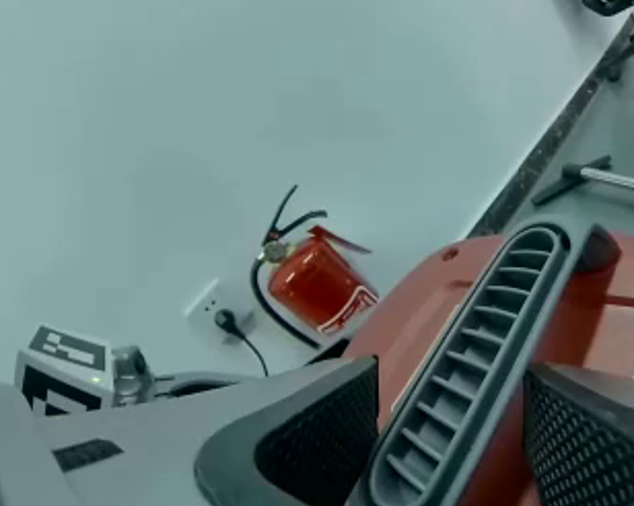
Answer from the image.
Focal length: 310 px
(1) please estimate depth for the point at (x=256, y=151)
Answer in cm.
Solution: 58.1
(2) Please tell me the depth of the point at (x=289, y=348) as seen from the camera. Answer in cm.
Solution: 64.5
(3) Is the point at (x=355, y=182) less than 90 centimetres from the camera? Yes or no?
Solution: yes
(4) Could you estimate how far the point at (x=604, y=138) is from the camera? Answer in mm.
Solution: 640
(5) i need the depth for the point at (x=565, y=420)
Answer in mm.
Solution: 62
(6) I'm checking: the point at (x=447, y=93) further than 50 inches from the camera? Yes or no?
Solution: no
